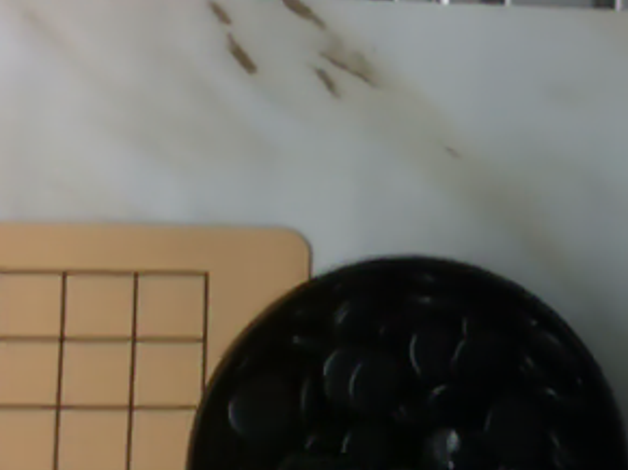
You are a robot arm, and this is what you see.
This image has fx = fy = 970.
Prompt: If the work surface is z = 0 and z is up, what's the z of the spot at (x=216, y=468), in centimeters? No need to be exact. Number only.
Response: 4

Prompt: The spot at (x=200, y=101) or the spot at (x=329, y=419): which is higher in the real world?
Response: spot at (x=329, y=419)

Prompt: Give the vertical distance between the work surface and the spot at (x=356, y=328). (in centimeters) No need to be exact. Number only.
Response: 4

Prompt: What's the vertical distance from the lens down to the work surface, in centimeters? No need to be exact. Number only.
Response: 34

